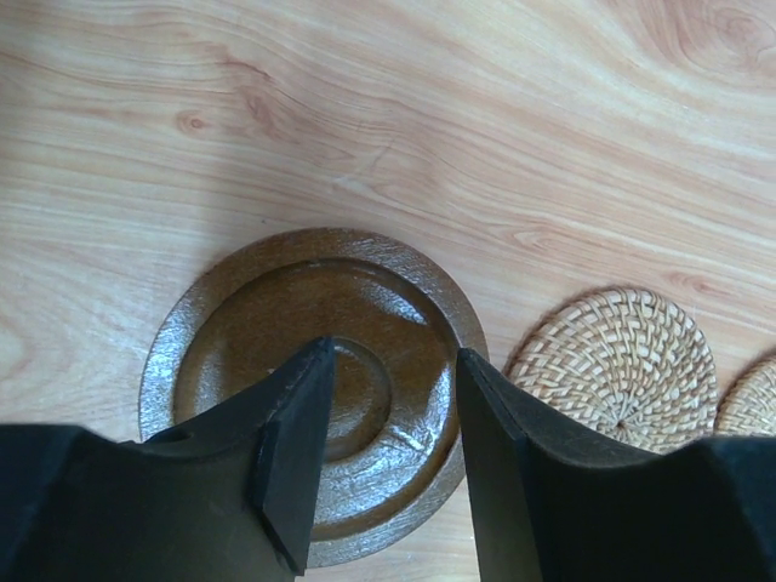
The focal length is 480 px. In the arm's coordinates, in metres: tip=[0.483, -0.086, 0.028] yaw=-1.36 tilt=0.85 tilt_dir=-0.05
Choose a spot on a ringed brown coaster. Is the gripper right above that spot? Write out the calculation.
Ringed brown coaster: at (359, 287)
Where the gripper would land: (388, 351)
Error right in the picture ≈ -0.010 m
Error up in the picture ≈ 0.021 m
Picture right, in the arm's axes = (cos(yaw), sin(yaw)) = (cos(-1.36), sin(-1.36)) = (0.209, -0.978)
Picture up, in the arm's axes = (-sin(yaw), cos(yaw)) = (0.978, 0.209)
Move = error right × picture right + error up × picture up = -0.010 × (0.209, -0.978) + 0.021 × (0.978, 0.209) = (0.018, 0.014) m
Goal = tip + move = (0.483, -0.086) + (0.018, 0.014) = (0.501, -0.072) m
Length of the move = √(0.018² + 0.014²) = 0.023 m
Lined up (within 0.02 m)? 0.023 ≥ 0.02, so no
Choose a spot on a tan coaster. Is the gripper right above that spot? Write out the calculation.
Tan coaster: at (747, 411)
Where the gripper would land: (388, 351)
Error right in the picture ≈ 0.168 m
Error up in the picture ≈ -0.033 m
Picture right, in the arm's axes = (cos(yaw), sin(yaw)) = (cos(-1.36), sin(-1.36)) = (0.209, -0.978)
Picture up, in the arm's axes = (-sin(yaw), cos(yaw)) = (0.978, 0.209)
Move = error right × picture right + error up × picture up = 0.168 × (0.209, -0.978) + (-0.033) × (0.978, 0.209) = (0.003, -0.171) m
Goal = tip + move = (0.483, -0.086) + (0.003, -0.171) = (0.486, -0.257) m
Length of the move = √(0.003² + (-0.171)²) = 0.171 m
Lined up (within 0.02 m)? 0.171 ≥ 0.02, so no
